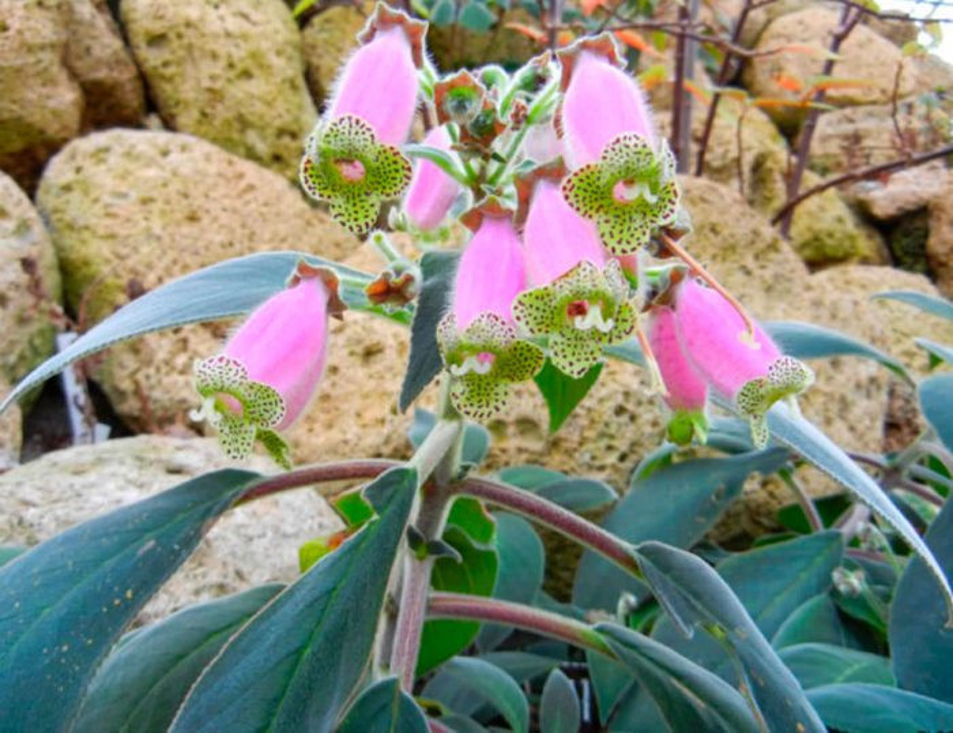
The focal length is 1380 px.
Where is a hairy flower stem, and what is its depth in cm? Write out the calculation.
Pixel: (429, 530)
Endpoints: (402, 685), (445, 380)
Apparent span = √((445 - 402)² + (685 - 380)²) = 308 px
Real span ≈ 5.8 cm
Distance from the camera = focal length · real span / apparent span = 1380 · 5.8 / 308 = 26.0 cm
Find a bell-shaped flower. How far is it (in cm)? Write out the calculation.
Pixel: (486, 323)
Endpoints: (481, 418), (494, 217)
Apparent span = √((494 - 481)² + (418 - 217)²) = 201 px
Real span ≈ 3.3 cm
Distance from the camera = focal length · real span / apparent span = 1380 · 3.3 / 201 = 22.7 cm
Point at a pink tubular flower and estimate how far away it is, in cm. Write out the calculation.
Pixel: (270, 365)
Endpoints: (225, 450), (323, 270)
Apparent span = √((323 - 225)² + (450 - 270)²) = 205 px
Real span ≈ 3.5 cm
Distance from the camera = focal length · real span / apparent span = 1380 · 3.5 / 205 = 23.6 cm
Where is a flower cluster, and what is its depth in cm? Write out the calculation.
Pixel: (522, 250)
Endpoints: (304, 184), (810, 375)
Apparent span = √((810 - 304)² + (375 - 184)²) = 541 px
Real span ≈ 9.2 cm
Distance from the camera = focal length · real span / apparent span = 1380 · 9.2 / 541 = 23.5 cm
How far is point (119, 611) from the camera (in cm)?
22.9
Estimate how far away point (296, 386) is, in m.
0.24
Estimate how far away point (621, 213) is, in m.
0.23
